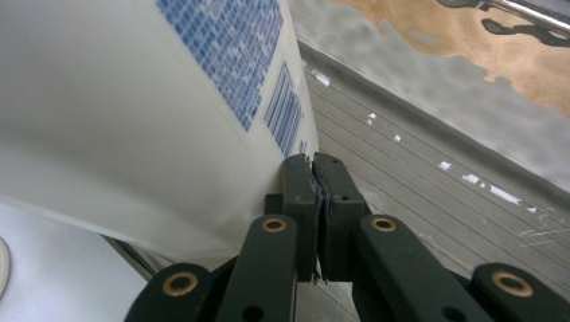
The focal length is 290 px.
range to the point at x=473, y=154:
0.165 metres
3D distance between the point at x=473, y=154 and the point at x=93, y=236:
0.215 metres
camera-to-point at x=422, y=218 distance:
0.153 metres
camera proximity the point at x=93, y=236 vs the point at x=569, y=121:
The point at x=569, y=121
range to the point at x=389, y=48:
0.161 metres
